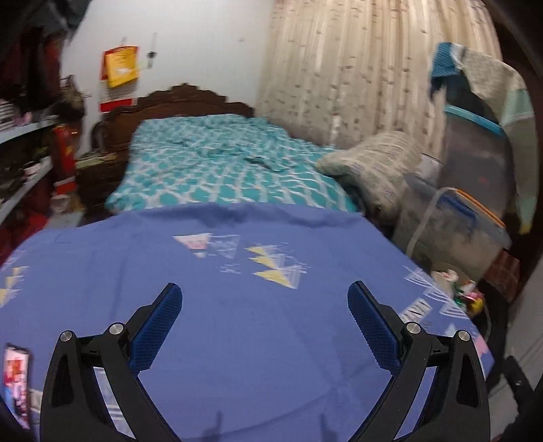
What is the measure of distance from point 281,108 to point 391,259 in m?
2.023

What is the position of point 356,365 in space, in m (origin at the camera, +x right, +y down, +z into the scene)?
(0.123, 0.186, 0.220)

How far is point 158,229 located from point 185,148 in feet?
3.542

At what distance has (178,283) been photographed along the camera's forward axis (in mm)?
323

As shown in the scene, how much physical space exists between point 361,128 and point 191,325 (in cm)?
158.3

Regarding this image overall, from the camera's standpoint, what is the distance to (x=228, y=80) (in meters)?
1.876

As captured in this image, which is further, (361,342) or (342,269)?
(342,269)

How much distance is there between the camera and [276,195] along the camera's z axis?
69.2 centimetres

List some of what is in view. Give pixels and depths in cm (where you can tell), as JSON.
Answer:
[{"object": "teal patterned cover", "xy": [217, 173], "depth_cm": 91.1}, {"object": "colourful flat packet", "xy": [15, 384]}]

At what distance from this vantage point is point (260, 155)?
1.162 meters

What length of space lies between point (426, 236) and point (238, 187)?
0.724m

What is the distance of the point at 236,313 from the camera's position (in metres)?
0.289

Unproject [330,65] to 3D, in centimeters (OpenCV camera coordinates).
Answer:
(54.4, -138.7, 130.2)

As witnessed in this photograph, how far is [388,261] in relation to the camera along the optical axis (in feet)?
1.469

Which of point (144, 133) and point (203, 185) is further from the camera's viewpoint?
point (144, 133)

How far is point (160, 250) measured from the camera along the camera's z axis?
1.278 ft

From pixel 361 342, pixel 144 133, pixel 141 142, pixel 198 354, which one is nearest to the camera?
pixel 198 354

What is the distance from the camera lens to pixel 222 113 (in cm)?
198.8
